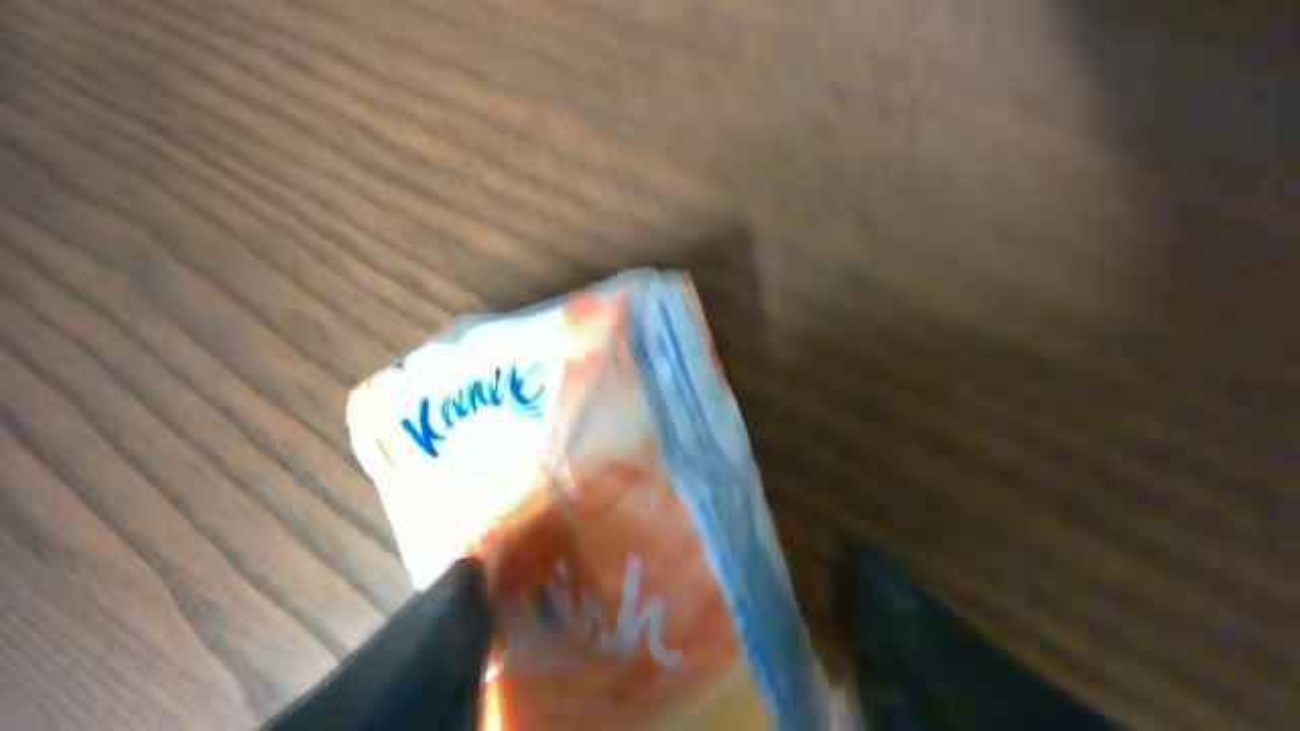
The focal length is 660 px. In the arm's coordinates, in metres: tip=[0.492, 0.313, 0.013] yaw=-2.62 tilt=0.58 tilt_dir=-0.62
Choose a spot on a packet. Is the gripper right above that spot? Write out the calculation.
Packet: pixel (551, 468)
Going straight down, the gripper lands at: (642, 604)
Gap right in the image ≈ -0.008 m
Gap up in the image ≈ 0.021 m
Image right, in the arm's axes = (cos(yaw), sin(yaw)) = (cos(-2.62), sin(-2.62)) = (-0.867, -0.498)
Image up, in the arm's axes = (-sin(yaw), cos(yaw)) = (0.498, -0.867)
Move = gap right × image right + gap up × image up = -0.008 × (-0.867, -0.498) + 0.021 × (0.498, -0.867) = (0.017, -0.014) m
Target = tip + move = (0.492, 0.313) + (0.017, -0.014) = (0.509, 0.299) m
Length of the move = √(0.017² + (-0.014)²) = 0.022 m
Lined up (within 0.02 m)? 0.022 ≥ 0.02, so no
